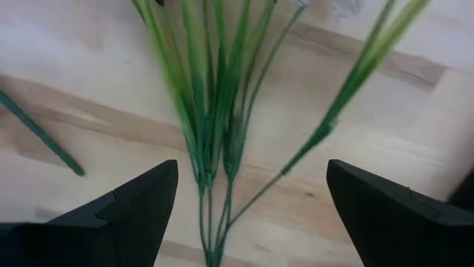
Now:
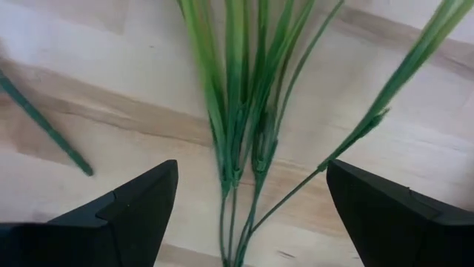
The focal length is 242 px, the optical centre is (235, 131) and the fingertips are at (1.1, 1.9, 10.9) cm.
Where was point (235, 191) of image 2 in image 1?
[210, 190]
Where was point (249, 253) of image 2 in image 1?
[229, 245]
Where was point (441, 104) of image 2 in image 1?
[399, 112]
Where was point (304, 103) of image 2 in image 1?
[268, 112]
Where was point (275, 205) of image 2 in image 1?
[247, 203]
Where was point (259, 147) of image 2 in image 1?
[229, 152]
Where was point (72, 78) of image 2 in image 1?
[60, 91]
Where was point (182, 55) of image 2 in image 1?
[154, 71]
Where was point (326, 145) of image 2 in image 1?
[290, 150]
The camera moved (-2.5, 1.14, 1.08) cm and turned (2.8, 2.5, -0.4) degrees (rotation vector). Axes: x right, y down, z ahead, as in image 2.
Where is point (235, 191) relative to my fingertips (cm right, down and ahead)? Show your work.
Match in image 1: (210, 190)
Lens distortion: small
With the camera's turn undone = (210, 190) rotated by (-2.8, -2.5, 0.4) degrees = (198, 203)
Parallax in x = 198 − 235 = -37 px
Pixels from centre = 198 − 235 = -37 px
Depth = (focal length × move right − pixels from centre × move ahead) ÷ parallax = (242 × (-2.5) − (-37) × 1.08) ÷ (-37) = (-605 − (-39.96)) ÷ (-37) = -565.04 ÷ (-37) = 15.3 cm
Right of the camera = (x − centre x) × depth ÷ focal length = (235 − 235) × 15.3 ÷ 242 = 0.0 cm
Down from the camera = (y − centre y) × depth ÷ focal length = (191 − 131) × 15.3 ÷ 242 = 3.8 cm
From the fingertips = (right, down, depth) − fingertips = (0.0, 3.8, 15.3) − (1.1, 1.9, 10.9) = (-1.1, 1.9, 4.4) cm
Is that point where the fingertips would close? no
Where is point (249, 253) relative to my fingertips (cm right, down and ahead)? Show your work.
Match in image 1: (229, 245)
Lens distortion: small
With the camera's turn undone = (229, 245) rotated by (-2.8, -2.5, 0.4) degrees = (217, 260)
Parallax in x = 217 − 249 = -32 px
Pixels from centre = 217 − 235 = -18 px
Depth = (focal length × move right − pixels from centre × move ahead) ÷ parallax = (242 × (-2.5) − (-18) × 1.08) ÷ (-32) = (-605 − (-19.44)) ÷ (-32) = -585.56 ÷ (-32) = 18.3 cm
Right of the camera = (x − centre x) × depth ÷ focal length = (249 − 235) × 18.3 ÷ 242 = 1.1 cm
Down from the camera = (y − centre y) × depth ÷ focal length = (253 − 131) × 18.3 ÷ 242 = 9.2 cm
From the fingertips = (right, down, depth) − fingertips = (1.1, 9.2, 18.3) − (1.1, 1.9, 10.9) = (0.0, 7.3, 7.4) cm
Is that point where the fingertips would close? no
